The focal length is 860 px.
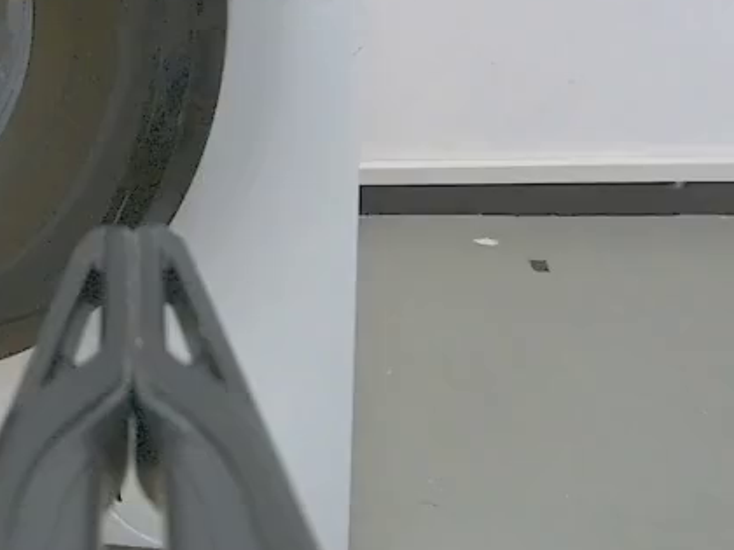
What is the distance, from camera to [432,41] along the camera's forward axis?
3.097ft

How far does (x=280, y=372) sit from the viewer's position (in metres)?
0.540

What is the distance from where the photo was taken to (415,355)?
0.891m

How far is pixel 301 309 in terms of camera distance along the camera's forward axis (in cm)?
51.3

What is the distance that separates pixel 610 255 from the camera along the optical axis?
41.18 inches

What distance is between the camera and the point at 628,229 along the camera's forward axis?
1.087 metres

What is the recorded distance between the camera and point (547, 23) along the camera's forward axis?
3.089 ft

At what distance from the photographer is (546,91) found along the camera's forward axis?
3.235 ft

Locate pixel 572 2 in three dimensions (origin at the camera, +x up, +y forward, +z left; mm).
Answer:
(276, 930, -202)

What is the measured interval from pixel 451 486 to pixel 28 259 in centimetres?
44.3

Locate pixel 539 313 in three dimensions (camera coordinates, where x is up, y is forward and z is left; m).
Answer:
(-0.038, 0.957, -0.167)

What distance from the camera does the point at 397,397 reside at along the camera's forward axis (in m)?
0.845

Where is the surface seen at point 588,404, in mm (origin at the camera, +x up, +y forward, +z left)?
(-114, 857, -189)

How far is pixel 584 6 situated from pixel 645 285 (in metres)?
0.298
